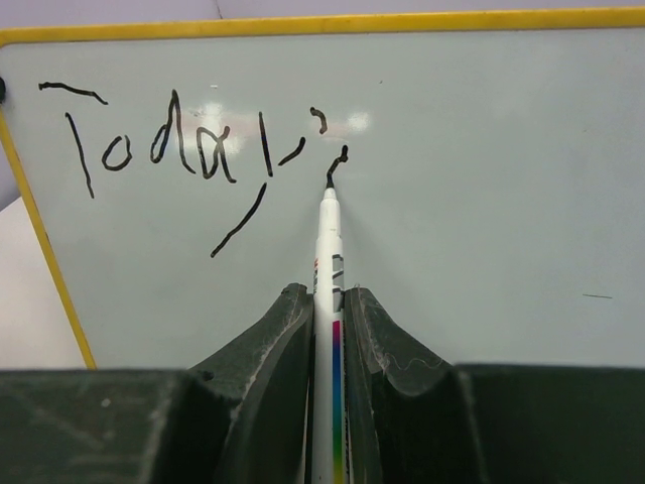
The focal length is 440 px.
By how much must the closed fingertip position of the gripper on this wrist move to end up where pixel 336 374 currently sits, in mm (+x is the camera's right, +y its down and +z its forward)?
(1, 16, -36)

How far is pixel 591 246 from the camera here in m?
0.176

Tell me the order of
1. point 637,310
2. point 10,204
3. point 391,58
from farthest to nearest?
point 10,204 → point 637,310 → point 391,58

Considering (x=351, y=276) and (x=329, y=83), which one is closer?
(x=329, y=83)

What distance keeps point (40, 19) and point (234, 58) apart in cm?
52.1

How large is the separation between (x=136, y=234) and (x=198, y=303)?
1.81 inches

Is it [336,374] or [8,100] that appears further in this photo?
[8,100]

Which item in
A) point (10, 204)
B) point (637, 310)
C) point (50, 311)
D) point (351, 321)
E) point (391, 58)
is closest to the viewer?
point (351, 321)

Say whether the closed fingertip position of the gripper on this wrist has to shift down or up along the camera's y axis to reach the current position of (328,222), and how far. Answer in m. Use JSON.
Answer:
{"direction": "up", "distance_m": 0.025}

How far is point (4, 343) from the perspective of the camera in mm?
424

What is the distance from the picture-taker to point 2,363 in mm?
410

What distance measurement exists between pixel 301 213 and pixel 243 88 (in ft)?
0.191

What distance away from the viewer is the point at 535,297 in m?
0.193

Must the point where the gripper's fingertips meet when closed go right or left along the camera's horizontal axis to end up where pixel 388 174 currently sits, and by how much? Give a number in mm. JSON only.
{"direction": "right", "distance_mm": 26}

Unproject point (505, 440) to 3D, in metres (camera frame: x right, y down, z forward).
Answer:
(0.012, 0.013, 0.029)

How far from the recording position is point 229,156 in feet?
0.634

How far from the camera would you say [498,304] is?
0.653 feet

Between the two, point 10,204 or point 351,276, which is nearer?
point 351,276

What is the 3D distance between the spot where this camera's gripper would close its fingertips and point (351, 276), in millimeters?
59

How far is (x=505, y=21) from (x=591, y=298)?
0.121 m

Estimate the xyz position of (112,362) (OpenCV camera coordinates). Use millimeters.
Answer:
(-121, 70, 255)

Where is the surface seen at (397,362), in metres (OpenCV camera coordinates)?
(0.014, 0.022, 0.079)

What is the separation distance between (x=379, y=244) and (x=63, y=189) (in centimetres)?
15.6

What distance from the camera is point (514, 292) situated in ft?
0.638

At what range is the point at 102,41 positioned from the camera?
18.3cm

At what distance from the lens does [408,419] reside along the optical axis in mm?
44

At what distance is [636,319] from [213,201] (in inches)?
7.74
